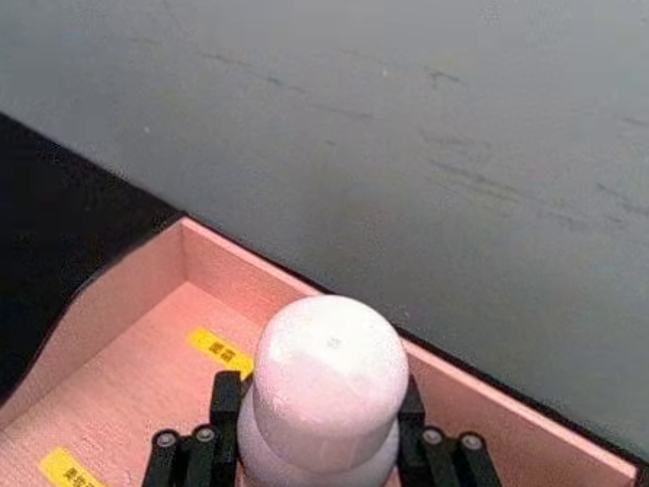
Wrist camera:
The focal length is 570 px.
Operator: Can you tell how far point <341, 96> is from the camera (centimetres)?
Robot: approx. 38.7 centimetres
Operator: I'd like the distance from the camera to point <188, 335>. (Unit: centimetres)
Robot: approx. 35.5 centimetres
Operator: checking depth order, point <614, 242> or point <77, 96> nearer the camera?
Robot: point <614, 242>
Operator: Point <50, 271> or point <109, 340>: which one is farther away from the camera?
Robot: point <50, 271>
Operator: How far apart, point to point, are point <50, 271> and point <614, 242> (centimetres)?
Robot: approx. 44.2 centimetres
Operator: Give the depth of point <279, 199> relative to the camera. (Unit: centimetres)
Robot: approx. 48.3 centimetres
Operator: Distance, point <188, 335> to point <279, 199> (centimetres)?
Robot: approx. 16.6 centimetres
